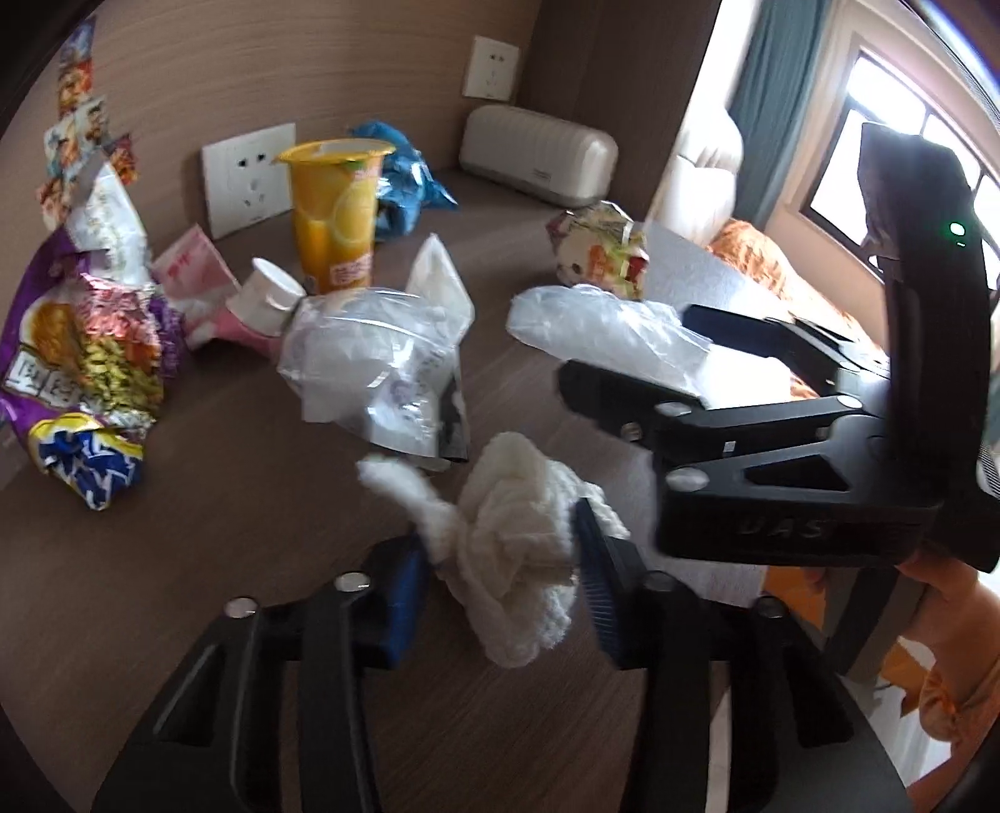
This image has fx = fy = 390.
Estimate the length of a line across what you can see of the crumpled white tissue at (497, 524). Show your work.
Physical size ≈ 4.9 cm
Opposite edges: (436, 569), (572, 470)
Size in the image = √((572 - 436)² + (569 - 470)²) = 168 px
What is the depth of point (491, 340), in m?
0.196
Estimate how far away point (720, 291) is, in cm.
32.8
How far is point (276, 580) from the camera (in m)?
0.101
